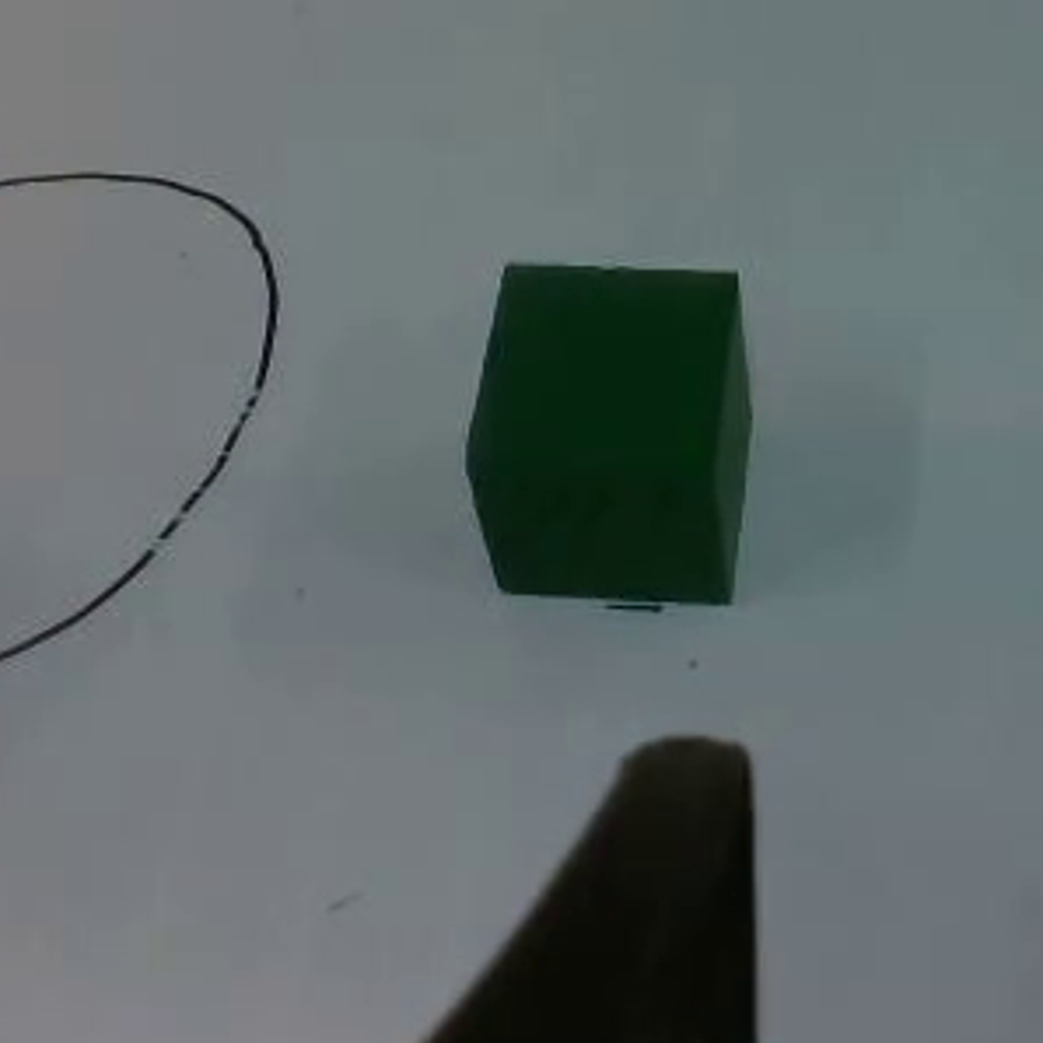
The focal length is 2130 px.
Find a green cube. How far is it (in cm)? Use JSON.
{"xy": [610, 435], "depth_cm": 39.7}
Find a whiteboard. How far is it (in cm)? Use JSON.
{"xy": [211, 827], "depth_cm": 40.4}
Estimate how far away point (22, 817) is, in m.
0.41
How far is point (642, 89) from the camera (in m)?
0.53
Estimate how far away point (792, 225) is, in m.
0.50
